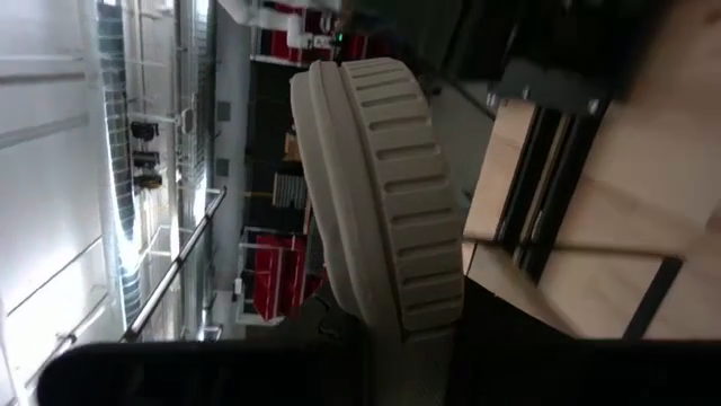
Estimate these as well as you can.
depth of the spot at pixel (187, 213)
4.61 meters
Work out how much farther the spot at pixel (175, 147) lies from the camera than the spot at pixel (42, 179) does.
1.28 meters
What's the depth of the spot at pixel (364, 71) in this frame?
0.08 meters
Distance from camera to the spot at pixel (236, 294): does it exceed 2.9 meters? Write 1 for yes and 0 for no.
1
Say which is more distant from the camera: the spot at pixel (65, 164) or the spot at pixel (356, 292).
The spot at pixel (65, 164)
